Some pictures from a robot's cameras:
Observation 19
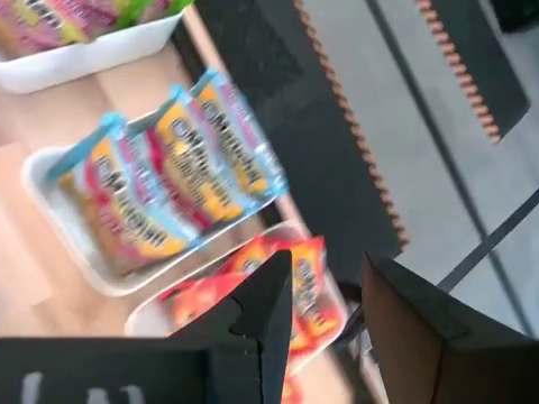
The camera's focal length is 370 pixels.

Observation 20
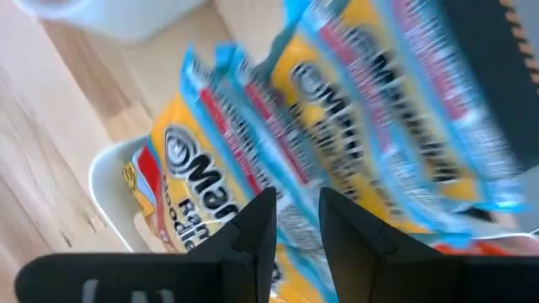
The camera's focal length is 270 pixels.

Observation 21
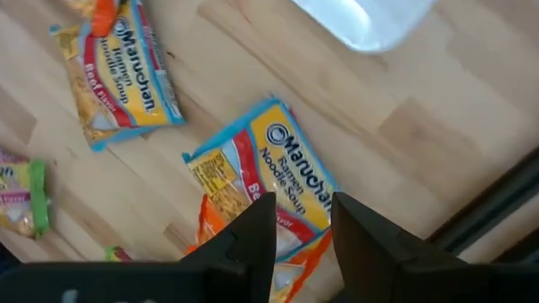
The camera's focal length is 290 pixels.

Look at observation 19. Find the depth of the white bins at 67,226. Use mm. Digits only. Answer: 337
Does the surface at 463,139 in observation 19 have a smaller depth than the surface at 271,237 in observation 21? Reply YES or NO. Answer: NO
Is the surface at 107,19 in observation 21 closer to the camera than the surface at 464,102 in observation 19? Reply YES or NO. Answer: YES
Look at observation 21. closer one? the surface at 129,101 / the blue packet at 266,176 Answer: blue packet at 266,176
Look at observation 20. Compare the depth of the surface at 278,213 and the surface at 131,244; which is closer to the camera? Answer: surface at 278,213
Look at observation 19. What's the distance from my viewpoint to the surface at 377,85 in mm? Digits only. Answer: 1699
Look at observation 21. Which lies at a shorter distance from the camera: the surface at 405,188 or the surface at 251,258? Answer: surface at 251,258
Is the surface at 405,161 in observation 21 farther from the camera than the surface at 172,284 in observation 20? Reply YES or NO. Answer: YES
